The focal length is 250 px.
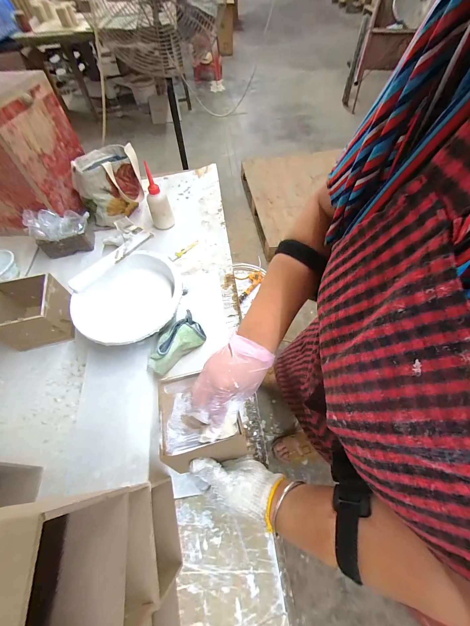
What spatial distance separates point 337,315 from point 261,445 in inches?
12.74

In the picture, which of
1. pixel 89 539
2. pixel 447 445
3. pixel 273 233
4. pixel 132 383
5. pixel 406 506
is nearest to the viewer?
pixel 447 445

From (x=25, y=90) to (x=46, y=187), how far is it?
0.651 feet

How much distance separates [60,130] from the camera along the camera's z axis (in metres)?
0.67

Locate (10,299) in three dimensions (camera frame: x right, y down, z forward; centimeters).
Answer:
(-48.6, -2.9, 53.4)

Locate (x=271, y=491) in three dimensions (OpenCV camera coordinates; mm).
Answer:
(48, 231, 321)

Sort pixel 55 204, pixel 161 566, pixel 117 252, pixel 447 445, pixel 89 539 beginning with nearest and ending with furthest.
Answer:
pixel 447 445 → pixel 89 539 → pixel 161 566 → pixel 117 252 → pixel 55 204

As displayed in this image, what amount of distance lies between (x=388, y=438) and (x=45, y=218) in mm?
806

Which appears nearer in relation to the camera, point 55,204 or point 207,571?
point 207,571

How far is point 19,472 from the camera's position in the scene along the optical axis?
0.35 meters

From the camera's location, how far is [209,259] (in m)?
0.66

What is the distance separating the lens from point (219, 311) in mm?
573

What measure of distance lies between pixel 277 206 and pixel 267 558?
1.66 meters

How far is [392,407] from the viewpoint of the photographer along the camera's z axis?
0.16 m

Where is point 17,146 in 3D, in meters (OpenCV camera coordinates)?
(-0.484, -0.370, 0.550)

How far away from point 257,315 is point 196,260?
39.6 centimetres

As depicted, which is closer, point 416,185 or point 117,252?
point 416,185

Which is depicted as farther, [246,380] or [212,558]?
[212,558]

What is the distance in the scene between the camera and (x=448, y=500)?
14.4cm

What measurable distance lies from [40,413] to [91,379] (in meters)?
0.11

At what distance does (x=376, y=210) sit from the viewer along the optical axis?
18.7 cm

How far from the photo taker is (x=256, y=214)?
167.1cm

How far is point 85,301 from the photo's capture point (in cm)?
49.7
